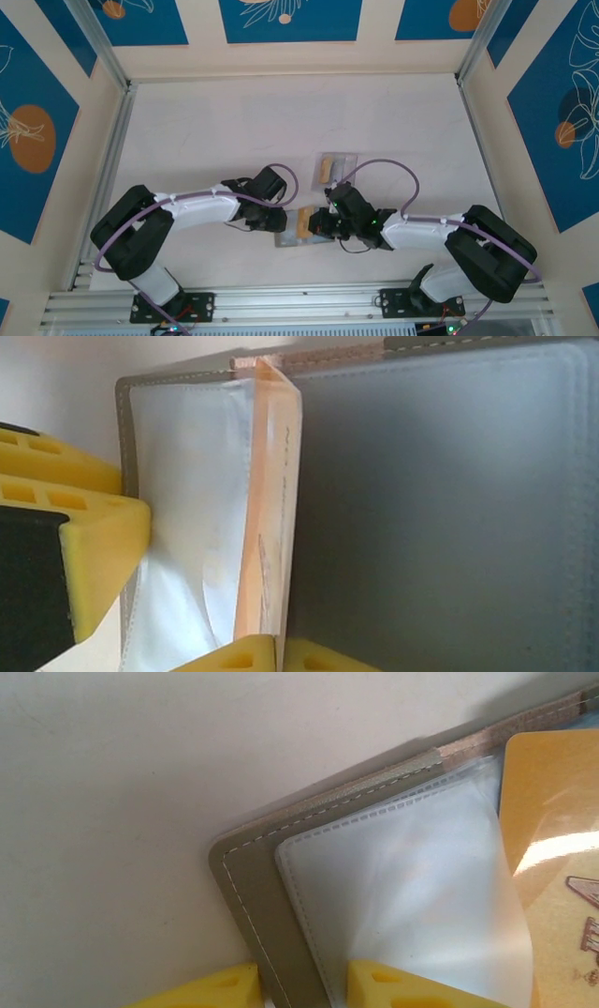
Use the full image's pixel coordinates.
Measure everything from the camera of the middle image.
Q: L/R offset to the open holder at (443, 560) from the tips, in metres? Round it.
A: Right: 0.03 metres
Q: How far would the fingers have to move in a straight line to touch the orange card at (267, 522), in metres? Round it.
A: 0.03 metres
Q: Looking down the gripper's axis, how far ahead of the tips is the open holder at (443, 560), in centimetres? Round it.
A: 1 centimetre
